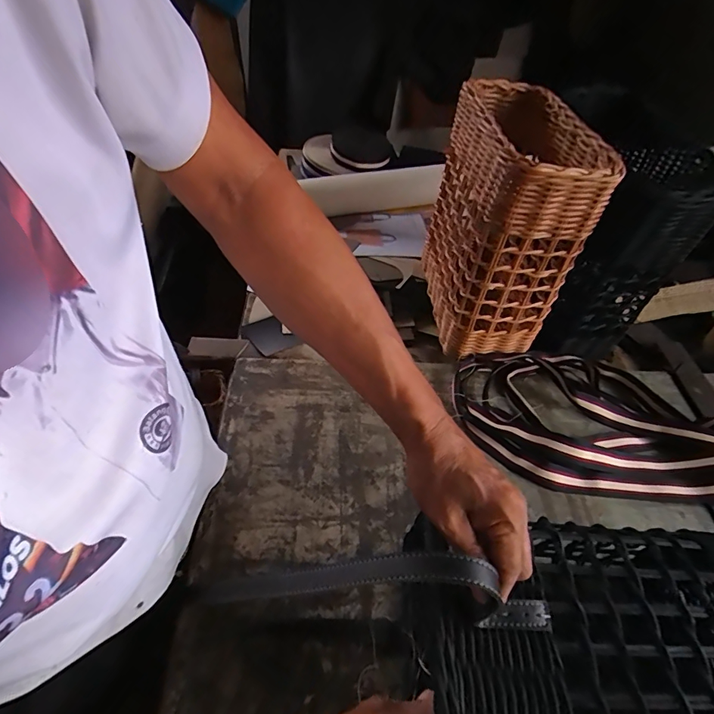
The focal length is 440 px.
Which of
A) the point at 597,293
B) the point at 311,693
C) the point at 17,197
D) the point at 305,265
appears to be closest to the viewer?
the point at 17,197

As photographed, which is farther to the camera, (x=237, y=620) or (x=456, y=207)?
(x=456, y=207)

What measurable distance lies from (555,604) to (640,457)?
0.345 meters

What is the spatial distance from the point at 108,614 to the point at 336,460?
27.4cm

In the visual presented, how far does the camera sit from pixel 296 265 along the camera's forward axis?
1.013 feet

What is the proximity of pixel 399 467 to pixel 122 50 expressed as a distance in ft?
1.486

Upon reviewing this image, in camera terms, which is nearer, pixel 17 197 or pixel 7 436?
pixel 17 197

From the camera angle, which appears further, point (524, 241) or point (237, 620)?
point (524, 241)

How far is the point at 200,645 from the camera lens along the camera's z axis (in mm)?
392

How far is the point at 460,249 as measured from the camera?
1.869 feet

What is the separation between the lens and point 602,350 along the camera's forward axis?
668 mm

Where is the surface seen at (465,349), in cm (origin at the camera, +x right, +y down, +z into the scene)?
(15.3, -1.0, 61.9)

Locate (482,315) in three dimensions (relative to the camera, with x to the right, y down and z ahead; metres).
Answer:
(0.165, -0.054, 0.575)

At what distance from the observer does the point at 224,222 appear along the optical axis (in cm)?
30.5

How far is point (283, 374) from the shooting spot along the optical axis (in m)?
0.612

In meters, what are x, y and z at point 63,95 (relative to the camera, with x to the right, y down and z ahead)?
(-0.134, -0.119, 0.200)

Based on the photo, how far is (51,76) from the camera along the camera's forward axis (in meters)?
0.194

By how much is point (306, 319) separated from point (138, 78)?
0.170m

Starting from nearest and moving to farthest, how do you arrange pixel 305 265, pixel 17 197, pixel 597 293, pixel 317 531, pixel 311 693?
pixel 17 197 → pixel 305 265 → pixel 311 693 → pixel 317 531 → pixel 597 293

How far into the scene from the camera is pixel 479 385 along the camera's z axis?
24.95 inches

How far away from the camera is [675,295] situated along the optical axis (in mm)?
822

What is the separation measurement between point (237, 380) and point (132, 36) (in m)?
0.431

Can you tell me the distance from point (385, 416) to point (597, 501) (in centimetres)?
35.7
